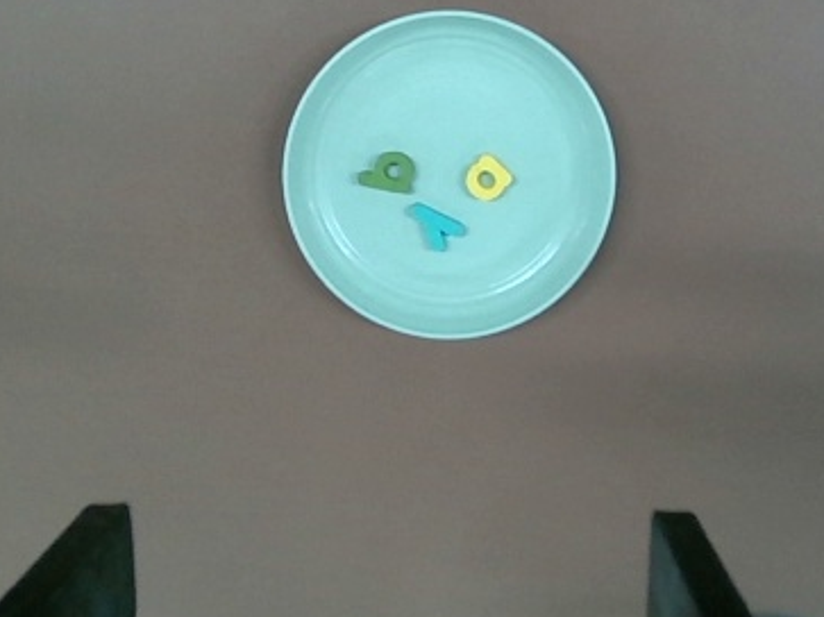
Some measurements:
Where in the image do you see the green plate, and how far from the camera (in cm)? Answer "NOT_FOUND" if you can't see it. [382, 289], 55.6 cm
